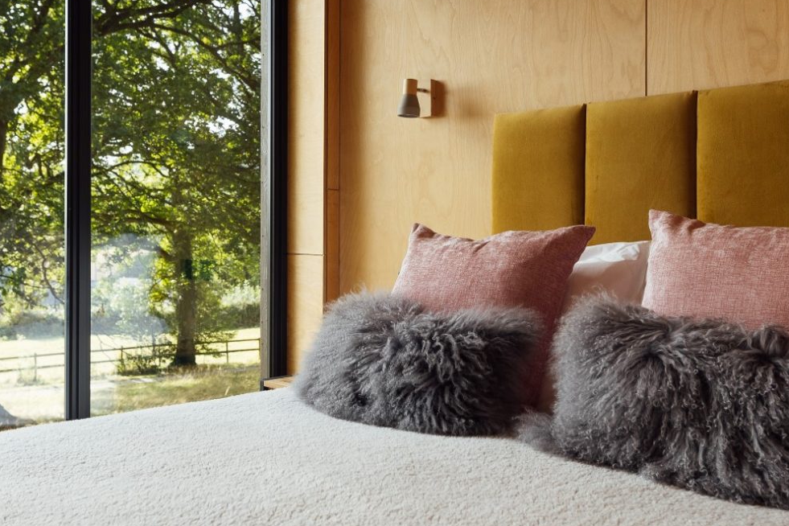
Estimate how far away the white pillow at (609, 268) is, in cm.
197.5
